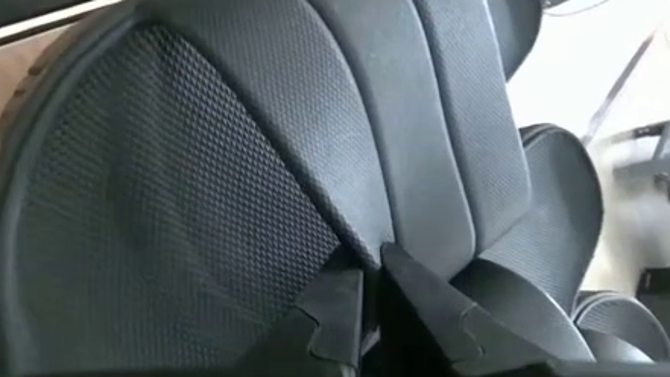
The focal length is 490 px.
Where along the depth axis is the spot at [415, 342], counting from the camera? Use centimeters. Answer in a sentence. The range from the camera to the spot at [415, 342] is 7 centimeters.
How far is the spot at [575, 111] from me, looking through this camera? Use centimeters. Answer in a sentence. Measured from the camera, the spot at [575, 111] is 274 centimeters away.
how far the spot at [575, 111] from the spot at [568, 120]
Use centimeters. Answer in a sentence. The straight-line distance between the spot at [575, 111] and the spot at [568, 120] is 11 centimeters.
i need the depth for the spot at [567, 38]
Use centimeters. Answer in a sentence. Relative to the camera, the spot at [567, 38] sits at a depth of 281 centimeters.
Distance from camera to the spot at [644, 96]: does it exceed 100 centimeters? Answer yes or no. yes
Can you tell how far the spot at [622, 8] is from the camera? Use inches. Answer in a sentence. The camera sees the spot at [622, 8] at a depth of 137 inches.
